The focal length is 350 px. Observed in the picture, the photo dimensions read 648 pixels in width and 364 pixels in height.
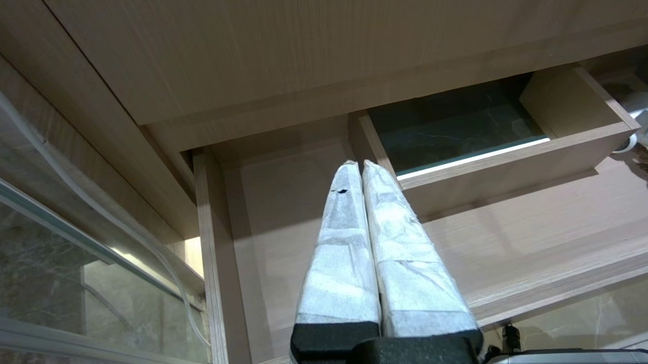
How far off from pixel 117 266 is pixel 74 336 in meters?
0.143

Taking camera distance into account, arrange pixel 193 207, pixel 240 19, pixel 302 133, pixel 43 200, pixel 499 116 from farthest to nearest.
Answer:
1. pixel 499 116
2. pixel 302 133
3. pixel 193 207
4. pixel 43 200
5. pixel 240 19

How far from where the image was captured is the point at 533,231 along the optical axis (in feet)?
1.940

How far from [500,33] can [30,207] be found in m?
0.600

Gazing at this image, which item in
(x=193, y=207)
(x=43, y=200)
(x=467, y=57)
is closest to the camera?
(x=43, y=200)

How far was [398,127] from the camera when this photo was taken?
0.785 metres

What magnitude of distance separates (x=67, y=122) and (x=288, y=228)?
34.8cm

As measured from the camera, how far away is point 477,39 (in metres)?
0.456

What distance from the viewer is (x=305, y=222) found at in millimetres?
615

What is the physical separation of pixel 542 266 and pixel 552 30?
1.195 ft

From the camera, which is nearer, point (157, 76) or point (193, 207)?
point (157, 76)

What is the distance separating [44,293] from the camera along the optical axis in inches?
13.94

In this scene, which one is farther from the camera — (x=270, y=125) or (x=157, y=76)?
(x=270, y=125)

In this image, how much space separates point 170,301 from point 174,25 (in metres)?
0.474

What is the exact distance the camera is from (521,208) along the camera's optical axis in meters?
0.614

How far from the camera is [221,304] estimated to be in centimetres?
42.1

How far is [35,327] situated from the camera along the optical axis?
0.315 metres

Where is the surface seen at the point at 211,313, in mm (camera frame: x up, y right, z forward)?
(-159, -136, 417)

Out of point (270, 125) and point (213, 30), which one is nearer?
point (213, 30)

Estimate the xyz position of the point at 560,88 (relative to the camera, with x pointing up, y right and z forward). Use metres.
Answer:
(0.180, 0.457, 0.660)

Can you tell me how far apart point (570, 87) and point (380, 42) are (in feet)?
1.483

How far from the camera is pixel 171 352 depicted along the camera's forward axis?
22.00 inches

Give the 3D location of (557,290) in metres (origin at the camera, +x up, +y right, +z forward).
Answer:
(-0.122, 0.261, 0.378)
